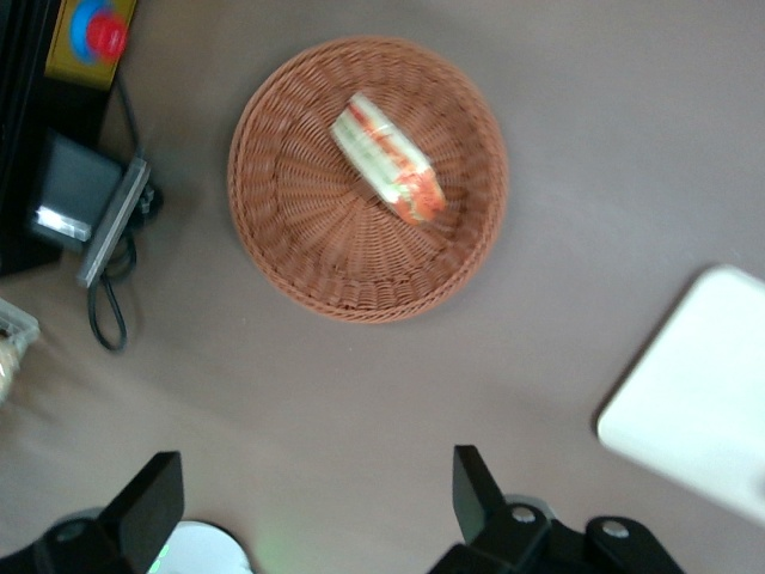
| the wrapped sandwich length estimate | 14 centimetres |
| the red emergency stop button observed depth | 43 centimetres |
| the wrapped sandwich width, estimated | 5 centimetres |
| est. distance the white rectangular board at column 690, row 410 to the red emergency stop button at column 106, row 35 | 78 centimetres |
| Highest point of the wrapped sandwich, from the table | 14 centimetres |
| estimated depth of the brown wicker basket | 54 centimetres |
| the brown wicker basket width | 29 centimetres |
